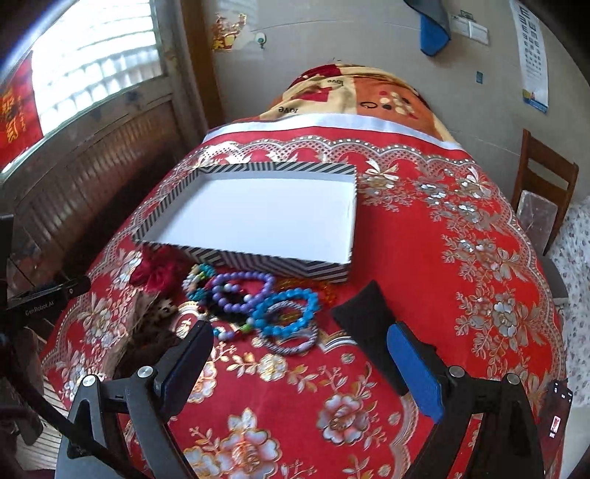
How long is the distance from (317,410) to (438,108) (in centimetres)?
92.8

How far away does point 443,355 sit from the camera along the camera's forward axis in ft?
0.597

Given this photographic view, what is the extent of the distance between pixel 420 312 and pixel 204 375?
9.31 inches

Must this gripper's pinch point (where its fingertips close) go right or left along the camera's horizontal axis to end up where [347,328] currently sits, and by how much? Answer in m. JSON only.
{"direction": "right", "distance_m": 0.045}

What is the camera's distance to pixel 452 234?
28.7 cm

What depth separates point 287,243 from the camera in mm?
300

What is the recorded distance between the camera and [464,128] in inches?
22.43

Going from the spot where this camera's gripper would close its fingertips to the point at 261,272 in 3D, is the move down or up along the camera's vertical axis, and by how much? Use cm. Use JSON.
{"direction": "up", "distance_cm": 2.4}

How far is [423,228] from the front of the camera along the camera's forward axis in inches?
11.86

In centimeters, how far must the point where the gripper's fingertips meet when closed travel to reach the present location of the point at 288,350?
8.8

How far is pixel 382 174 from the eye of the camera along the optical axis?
40.6 cm

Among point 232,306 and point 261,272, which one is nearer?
point 232,306

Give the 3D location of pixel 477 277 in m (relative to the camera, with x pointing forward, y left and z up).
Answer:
(0.233, -0.241, -0.021)

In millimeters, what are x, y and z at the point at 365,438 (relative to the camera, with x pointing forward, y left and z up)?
(145, -59, -152)

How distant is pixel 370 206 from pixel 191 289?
0.937 feet

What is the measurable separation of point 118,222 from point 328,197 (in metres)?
0.576

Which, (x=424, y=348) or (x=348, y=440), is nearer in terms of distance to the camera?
(x=424, y=348)

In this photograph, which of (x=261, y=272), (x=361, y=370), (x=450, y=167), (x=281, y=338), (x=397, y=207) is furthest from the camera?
(x=450, y=167)

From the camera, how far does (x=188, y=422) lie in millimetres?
162

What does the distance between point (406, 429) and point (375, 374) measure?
6.5 centimetres

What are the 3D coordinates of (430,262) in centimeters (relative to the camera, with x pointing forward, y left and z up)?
(25.9, -17.3, -0.2)

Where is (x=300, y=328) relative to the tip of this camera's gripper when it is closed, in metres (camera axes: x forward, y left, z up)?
(0.080, -0.002, -0.026)

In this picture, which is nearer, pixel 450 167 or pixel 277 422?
pixel 277 422

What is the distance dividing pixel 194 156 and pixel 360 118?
0.448 metres

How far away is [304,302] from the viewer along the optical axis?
9.35 inches

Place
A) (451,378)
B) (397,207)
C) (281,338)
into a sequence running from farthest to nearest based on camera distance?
1. (397,207)
2. (281,338)
3. (451,378)

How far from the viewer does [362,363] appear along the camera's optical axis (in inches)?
7.60
